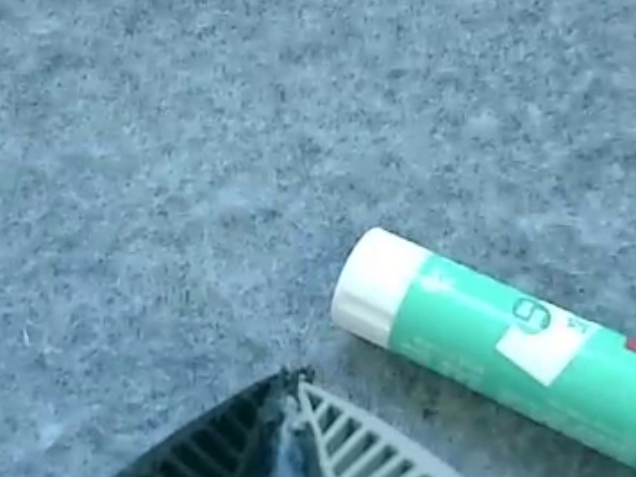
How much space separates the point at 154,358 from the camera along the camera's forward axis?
0.160 metres

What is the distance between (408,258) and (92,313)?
6.8 centimetres

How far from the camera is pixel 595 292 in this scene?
0.486ft

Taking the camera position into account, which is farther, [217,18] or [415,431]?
[217,18]

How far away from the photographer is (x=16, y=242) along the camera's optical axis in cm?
17.2

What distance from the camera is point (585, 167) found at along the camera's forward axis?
15.5 cm

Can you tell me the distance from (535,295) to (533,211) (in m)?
0.016

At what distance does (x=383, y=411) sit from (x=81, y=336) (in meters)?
0.063

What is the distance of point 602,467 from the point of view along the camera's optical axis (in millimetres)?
140

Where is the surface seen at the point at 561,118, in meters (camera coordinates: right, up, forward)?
(0.047, 0.023, 0.159)

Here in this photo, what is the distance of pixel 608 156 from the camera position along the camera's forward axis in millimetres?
155

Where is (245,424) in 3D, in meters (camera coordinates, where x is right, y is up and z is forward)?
(-0.011, -0.029, 0.123)

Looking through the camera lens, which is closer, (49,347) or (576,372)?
(576,372)

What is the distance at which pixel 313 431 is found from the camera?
4.73 inches

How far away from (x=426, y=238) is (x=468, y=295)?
0.026 meters

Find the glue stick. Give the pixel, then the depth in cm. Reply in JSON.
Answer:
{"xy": [581, 379], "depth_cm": 12.6}

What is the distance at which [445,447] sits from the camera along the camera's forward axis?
0.477ft
